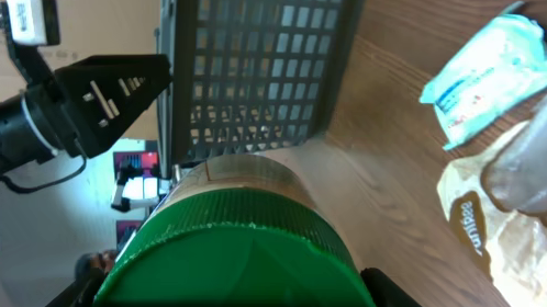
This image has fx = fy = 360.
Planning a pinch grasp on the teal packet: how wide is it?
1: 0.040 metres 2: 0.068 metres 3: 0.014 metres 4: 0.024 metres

2

